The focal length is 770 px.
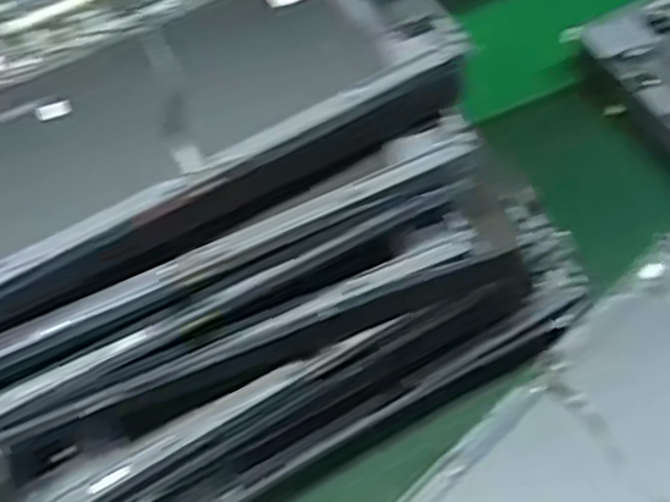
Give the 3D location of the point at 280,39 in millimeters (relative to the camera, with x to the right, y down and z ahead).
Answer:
(-25, -97, 347)

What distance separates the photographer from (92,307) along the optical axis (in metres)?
0.327

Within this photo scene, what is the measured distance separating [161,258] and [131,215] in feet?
0.087

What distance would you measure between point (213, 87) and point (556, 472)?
0.854 feet

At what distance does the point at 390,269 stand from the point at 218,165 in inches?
3.71

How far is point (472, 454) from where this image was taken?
421mm

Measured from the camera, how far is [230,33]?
0.352m

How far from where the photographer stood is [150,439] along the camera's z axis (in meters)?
0.371

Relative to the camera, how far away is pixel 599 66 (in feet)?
1.748

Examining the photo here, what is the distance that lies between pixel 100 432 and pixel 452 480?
173 mm

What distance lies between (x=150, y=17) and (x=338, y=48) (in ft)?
0.305

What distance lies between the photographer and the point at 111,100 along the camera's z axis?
1.106 feet

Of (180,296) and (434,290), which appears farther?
(434,290)

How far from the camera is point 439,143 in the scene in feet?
1.089

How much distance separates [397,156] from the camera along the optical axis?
1.092 feet

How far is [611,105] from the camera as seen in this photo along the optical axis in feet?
1.789

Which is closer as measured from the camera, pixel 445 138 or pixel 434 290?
pixel 445 138

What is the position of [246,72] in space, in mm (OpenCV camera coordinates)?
(-39, -79, 338)

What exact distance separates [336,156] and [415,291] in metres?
0.078

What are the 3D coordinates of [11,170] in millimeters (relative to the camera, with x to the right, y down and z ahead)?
(-129, -35, 330)
